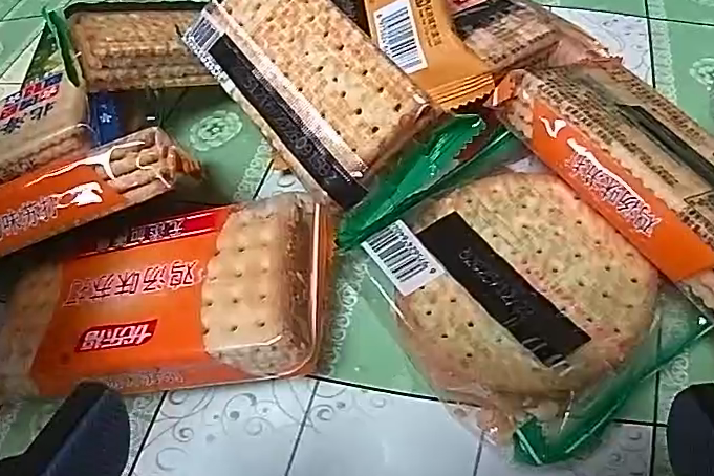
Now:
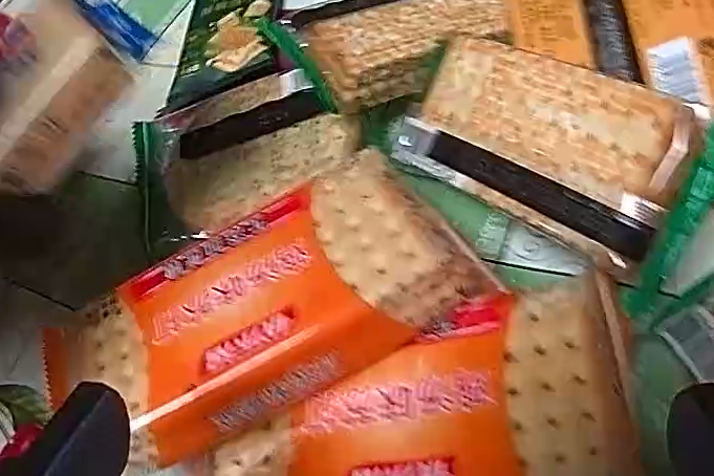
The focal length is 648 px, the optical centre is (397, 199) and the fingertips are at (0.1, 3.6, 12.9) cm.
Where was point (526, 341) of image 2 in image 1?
[232, 240]
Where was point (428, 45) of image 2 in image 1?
[170, 45]
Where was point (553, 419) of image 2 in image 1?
[236, 298]
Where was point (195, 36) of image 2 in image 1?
[39, 56]
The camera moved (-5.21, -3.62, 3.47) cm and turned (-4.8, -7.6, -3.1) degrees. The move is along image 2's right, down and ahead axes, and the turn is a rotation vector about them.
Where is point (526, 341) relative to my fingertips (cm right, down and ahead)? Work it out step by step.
Same point in image 1: (232, 240)
Lens distortion: small
Without the rotation = (232, 240) rotated by (4.8, 7.6, 3.1) degrees = (321, 179)
Disparity in x = 321 − 526 = -205 px
Pixels from centre = 321 − 397 = -76 px
Depth = (focal length × move right − pixels from centre × move ahead) ÷ disparity = (648 × (-5.21) − (-76) × 3.47) ÷ (-205) = (-3376.08 − (-263.72)) ÷ (-205) = -3112.36 ÷ (-205) = 15.2 cm
Right of the camera = (x − centre x) × depth ÷ focal length = (526 − 397) × 15.2 ÷ 648 = 3.0 cm
Down from the camera = (y − centre y) × depth ÷ focal length = (341 − 199) × 15.2 ÷ 648 = 3.3 cm
From the fingertips = (right, down, depth) − fingertips = (3.0, 3.3, 15.2) − (0.1, 3.6, 12.9) = (2.9, -0.3, 2.3) cm
Between the fingers? no
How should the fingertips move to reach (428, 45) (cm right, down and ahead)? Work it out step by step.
Same point in image 1: (170, 45)
Lens distortion: too large to triangulate
Estimated depth ≈ 21.3 cm
Right of the camera = (x − centre x) × depth ÷ focal length = (428 − 397) × 21.3 ÷ 648 = 1.0 cm
Down from the camera = (y − centre y) × depth ÷ focal length = (45 − 199) × 21.3 ÷ 648 = -5.1 cm
From the fingertips = (right, down, depth) − fingertips = (1.0, -5.1, 21.3) − (0.1, 3.6, 12.9) = (0.9, -8.7, 8.4) cm
Between the fingers? no
